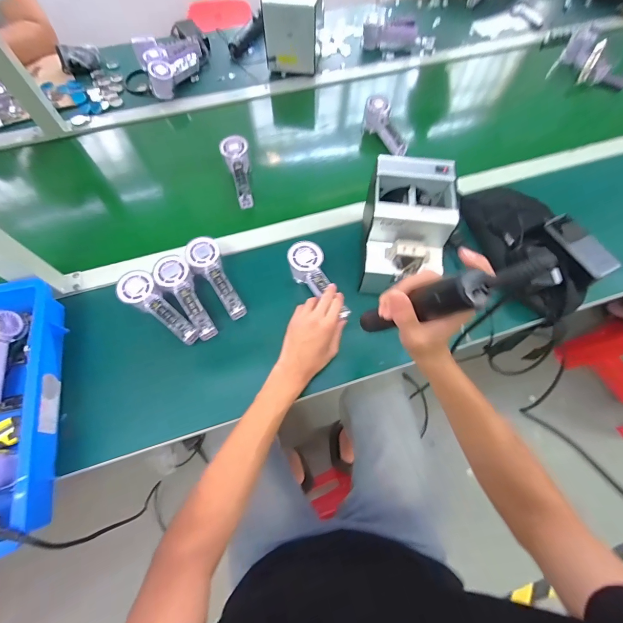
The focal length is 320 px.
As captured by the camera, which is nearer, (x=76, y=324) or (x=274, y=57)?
(x=76, y=324)

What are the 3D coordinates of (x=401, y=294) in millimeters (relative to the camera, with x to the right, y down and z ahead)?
(87, -16, 305)

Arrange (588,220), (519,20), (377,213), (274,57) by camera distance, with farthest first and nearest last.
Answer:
(588,220)
(519,20)
(274,57)
(377,213)

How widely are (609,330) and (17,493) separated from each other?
1722mm

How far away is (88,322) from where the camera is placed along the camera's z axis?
1.904 feet

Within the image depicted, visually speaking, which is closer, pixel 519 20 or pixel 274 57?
pixel 274 57

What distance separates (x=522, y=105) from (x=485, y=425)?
1.32m

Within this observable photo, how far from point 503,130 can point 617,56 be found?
1.637 ft

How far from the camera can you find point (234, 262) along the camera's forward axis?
0.60m

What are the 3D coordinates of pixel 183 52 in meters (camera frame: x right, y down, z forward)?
(-0.333, -0.677, 0.822)

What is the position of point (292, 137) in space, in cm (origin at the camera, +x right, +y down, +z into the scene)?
(-5.1, -46.3, 83.9)

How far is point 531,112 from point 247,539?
153.7 centimetres

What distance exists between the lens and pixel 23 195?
3.180ft

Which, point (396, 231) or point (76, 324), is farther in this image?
point (76, 324)

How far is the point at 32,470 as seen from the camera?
40.5 cm

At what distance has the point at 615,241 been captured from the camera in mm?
1042

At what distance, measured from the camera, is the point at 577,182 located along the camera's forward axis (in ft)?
3.55

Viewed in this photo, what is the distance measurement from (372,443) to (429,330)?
0.36 m

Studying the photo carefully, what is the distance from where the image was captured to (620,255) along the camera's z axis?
3.419 ft

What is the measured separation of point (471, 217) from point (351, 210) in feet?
0.76

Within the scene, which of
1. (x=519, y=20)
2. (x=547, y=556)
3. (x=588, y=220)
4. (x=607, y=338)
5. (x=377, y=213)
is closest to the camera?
(x=547, y=556)

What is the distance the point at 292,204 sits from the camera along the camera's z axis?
1.20 m

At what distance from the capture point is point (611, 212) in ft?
3.34
